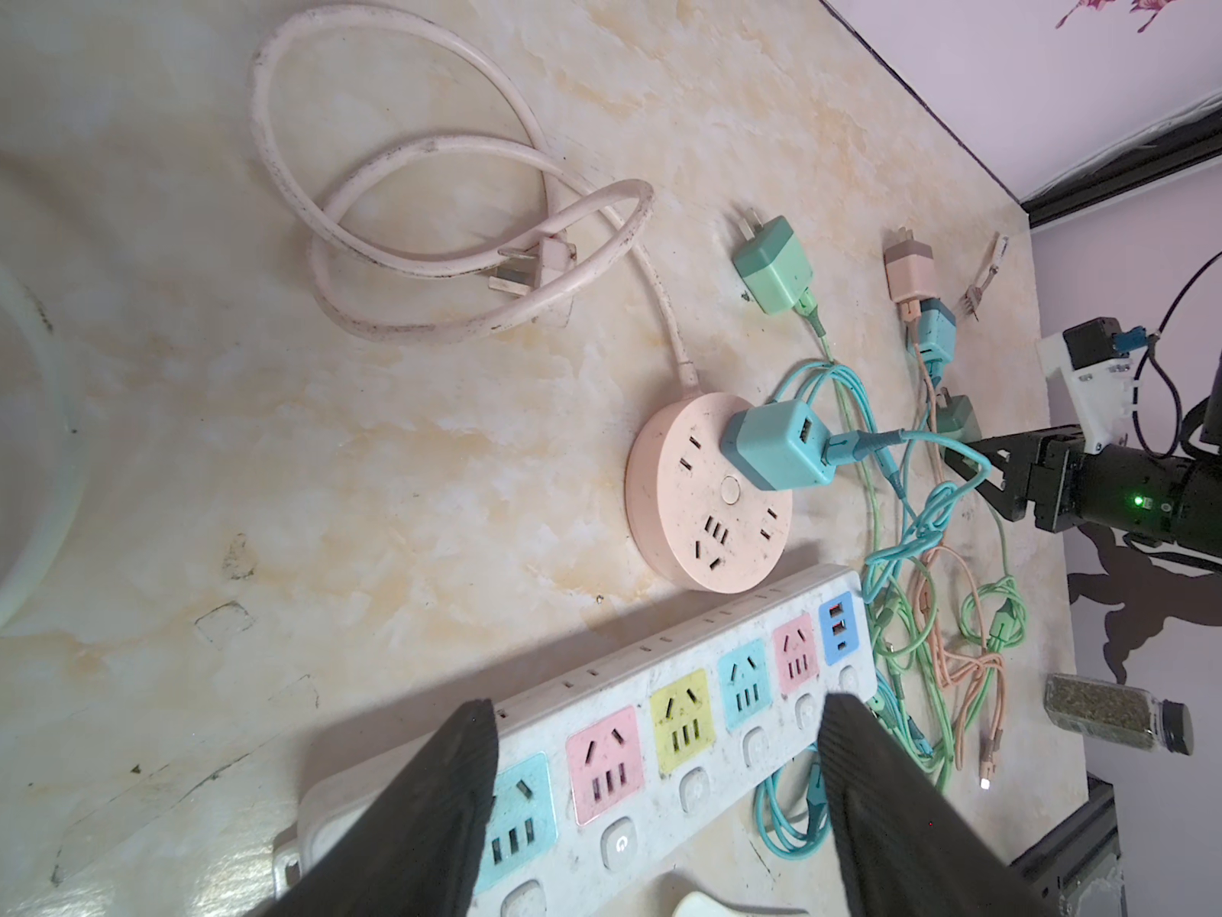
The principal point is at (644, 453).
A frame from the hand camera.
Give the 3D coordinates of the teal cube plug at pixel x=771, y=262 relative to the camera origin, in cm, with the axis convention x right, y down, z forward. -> [7.4, -10.3, 32.6]
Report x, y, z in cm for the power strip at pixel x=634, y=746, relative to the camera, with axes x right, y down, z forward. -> [-0.9, 12.6, 22.2]
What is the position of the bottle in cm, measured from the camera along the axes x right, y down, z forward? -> [45.6, 26.1, 51.7]
